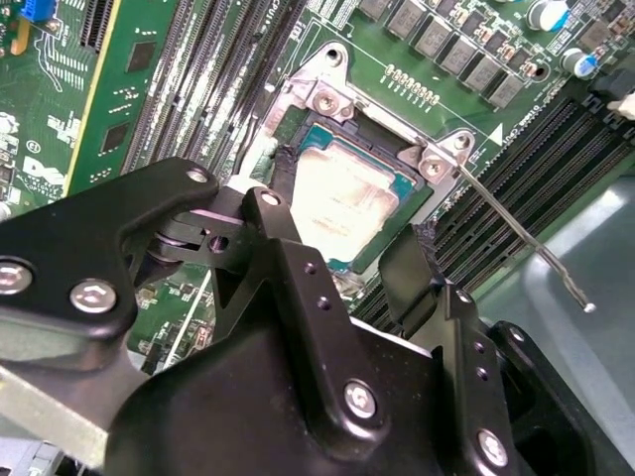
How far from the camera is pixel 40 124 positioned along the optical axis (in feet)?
0.48

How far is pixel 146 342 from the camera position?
0.22 m

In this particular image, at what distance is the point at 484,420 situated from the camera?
7.2 cm

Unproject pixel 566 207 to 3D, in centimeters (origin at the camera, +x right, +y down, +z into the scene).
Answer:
(10.1, -1.1, 15.7)

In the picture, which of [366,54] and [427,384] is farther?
[366,54]

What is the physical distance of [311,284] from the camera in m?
0.08

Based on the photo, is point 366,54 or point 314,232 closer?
point 366,54

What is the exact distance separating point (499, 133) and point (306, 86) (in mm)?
72

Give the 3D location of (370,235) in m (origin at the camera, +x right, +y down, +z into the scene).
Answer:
(0.022, 0.000, 0.161)

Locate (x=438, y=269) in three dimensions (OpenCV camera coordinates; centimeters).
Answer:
(3.9, 1.1, 12.5)

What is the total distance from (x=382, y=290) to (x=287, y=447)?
0.437ft

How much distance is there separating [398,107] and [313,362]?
0.10 meters

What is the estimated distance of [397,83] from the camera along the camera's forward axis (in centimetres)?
13.4

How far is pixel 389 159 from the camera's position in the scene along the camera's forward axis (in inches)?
5.76

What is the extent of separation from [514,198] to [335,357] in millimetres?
122

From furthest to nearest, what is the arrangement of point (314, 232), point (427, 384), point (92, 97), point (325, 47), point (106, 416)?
point (314, 232) → point (325, 47) → point (92, 97) → point (427, 384) → point (106, 416)

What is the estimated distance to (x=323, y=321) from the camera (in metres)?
0.07

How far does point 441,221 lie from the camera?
0.17 meters

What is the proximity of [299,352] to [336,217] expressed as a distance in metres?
0.09

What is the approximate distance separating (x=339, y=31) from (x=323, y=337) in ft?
0.33

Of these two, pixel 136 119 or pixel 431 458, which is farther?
pixel 136 119

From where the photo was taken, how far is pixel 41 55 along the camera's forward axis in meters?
0.13

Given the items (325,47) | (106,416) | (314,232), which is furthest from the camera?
(314,232)
